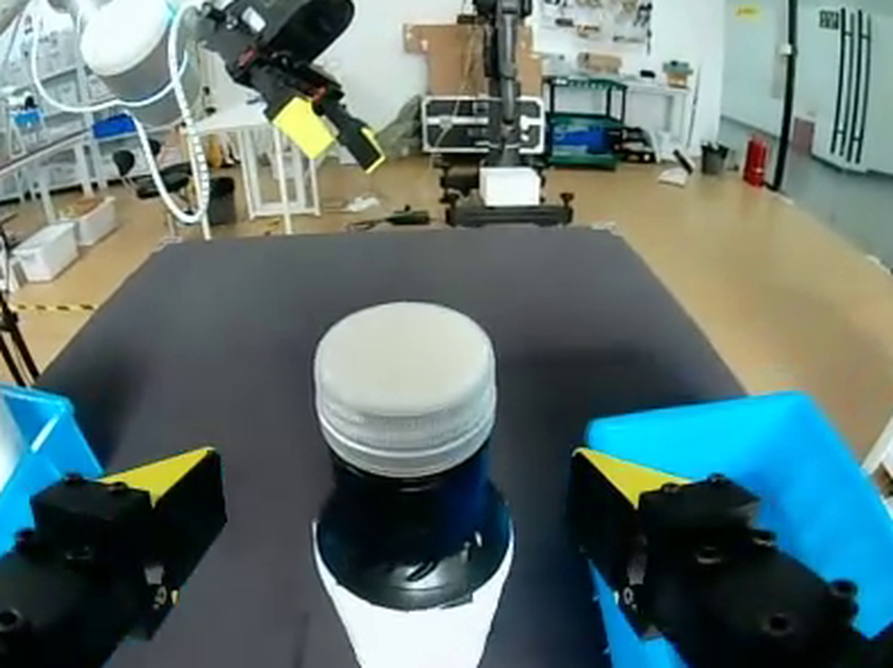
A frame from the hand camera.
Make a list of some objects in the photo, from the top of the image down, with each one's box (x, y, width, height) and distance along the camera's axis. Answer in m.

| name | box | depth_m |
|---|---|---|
| cardboard box | [402, 23, 141, 72] | 3.633 |
| cardboard box | [577, 52, 46, 23] | 3.969 |
| blue plastic bin | [91, 114, 45, 25] | 3.642 |
| red fire extinguisher | [743, 139, 25, 47] | 3.436 |
| white plastic bin | [73, 198, 45, 50] | 2.735 |
| white plastic bin | [14, 223, 63, 59] | 2.277 |

